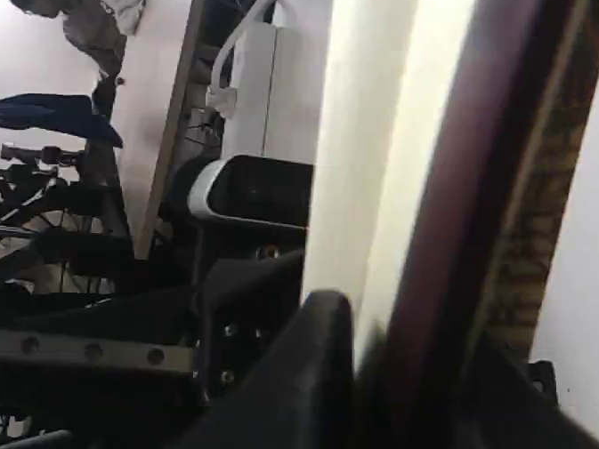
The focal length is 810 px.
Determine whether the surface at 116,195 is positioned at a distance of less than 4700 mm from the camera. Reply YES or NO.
YES
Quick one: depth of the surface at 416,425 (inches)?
I'd estimate 3.3 in.
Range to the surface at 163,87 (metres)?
1.968 m, roughly.
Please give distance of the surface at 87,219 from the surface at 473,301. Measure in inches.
I get 109.6 in.
